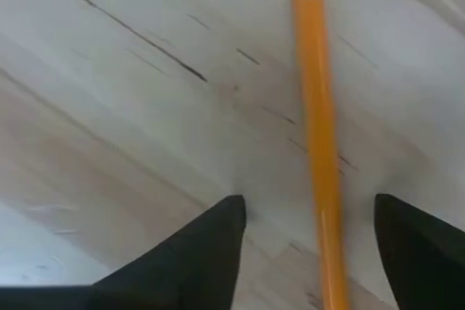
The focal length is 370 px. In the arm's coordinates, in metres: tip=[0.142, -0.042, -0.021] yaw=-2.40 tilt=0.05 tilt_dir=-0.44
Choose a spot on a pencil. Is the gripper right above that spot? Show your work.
Pencil: at (313, 118)
Spot straight below the gripper: (309, 204)
Gap right in the picture ≈ 0.001 m
Gap up in the picture ≈ 0.026 m
Picture right, in the arm's axes = (cos(yaw), sin(yaw)) = (cos(-2.40), sin(-2.40)) = (-0.737, -0.675)
Picture up, in the arm's axes = (-sin(yaw), cos(yaw)) = (0.675, -0.737)
Move = gap right · picture right + gap up · picture up = 0.001 · (-0.737, -0.675) + 0.026 · (0.675, -0.737) = (0.017, -0.020) m
Target = tip + move = (0.142, -0.042) + (0.017, -0.020) = (0.159, -0.062) m
Distance to move = √(0.017² + (-0.020)²) = 0.026 m
Lined up (within 0.02 m)? 0.026 ≥ 0.02, so no
